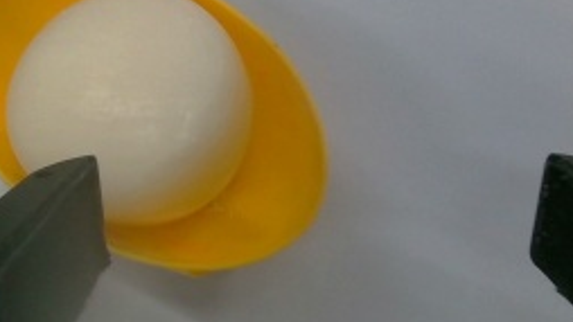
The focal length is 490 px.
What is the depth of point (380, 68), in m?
0.187
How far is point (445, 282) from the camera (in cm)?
16.0
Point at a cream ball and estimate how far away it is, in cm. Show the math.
Pixel: (127, 93)
Edge pixels: (35, 40), (239, 164)
Size in the image = √((239 − 35)² + (164 − 40)²) = 239 px
Physical size ≈ 6.5 cm
Distance = focal length × physical size ÷ size in the image = 490 × 6.5 ÷ 239 = 13.3 cm
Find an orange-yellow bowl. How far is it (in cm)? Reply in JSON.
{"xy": [258, 217], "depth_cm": 14.2}
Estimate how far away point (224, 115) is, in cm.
12.7
